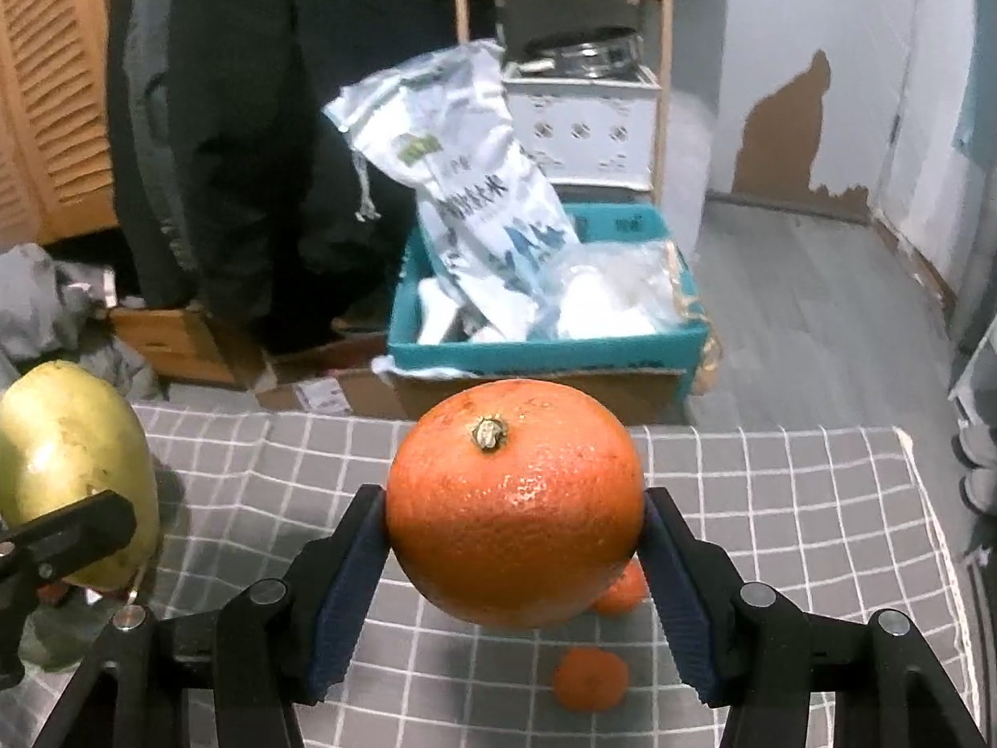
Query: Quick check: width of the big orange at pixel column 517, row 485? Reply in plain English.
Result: I'd say 5.5 cm.
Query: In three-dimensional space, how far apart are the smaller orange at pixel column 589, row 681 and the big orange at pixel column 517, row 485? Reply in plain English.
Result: ~22.4 cm
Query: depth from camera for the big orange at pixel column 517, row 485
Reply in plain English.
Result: Approximately 9.3 cm.
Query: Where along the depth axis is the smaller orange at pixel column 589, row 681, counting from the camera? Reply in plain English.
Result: It's about 24.6 cm away.
